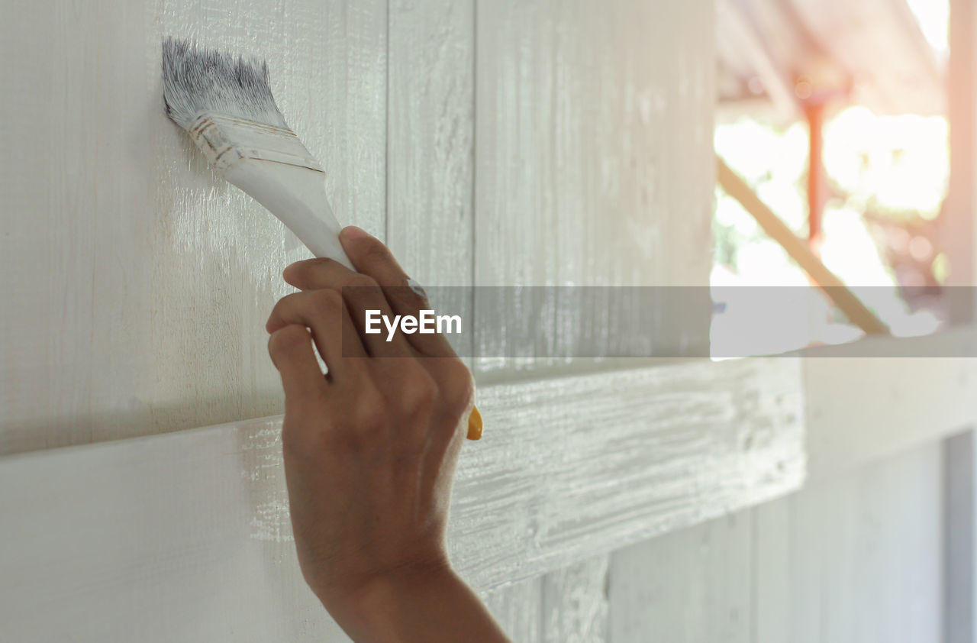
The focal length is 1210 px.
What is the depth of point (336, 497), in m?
0.431
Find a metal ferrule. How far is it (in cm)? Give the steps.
Pixel: (247, 142)
Endpoints: (188, 130), (321, 167)
Span in pixels = √((321 - 188)² + (167 - 130)²) = 138 px
True span ≈ 5.1 cm
Distance = focal length · true span / span in pixels = 1210 · 5.1 / 138 = 44.7 cm
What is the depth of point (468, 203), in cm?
59.0
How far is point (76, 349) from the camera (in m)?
0.448
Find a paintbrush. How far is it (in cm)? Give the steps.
Pixel: (254, 146)
Endpoints: (169, 40), (480, 436)
Span in pixels = √((480 - 169)² + (436 - 40)²) = 504 px
True span ≈ 18.7 cm
Distance = focal length · true span / span in pixels = 1210 · 18.7 / 504 = 44.9 cm
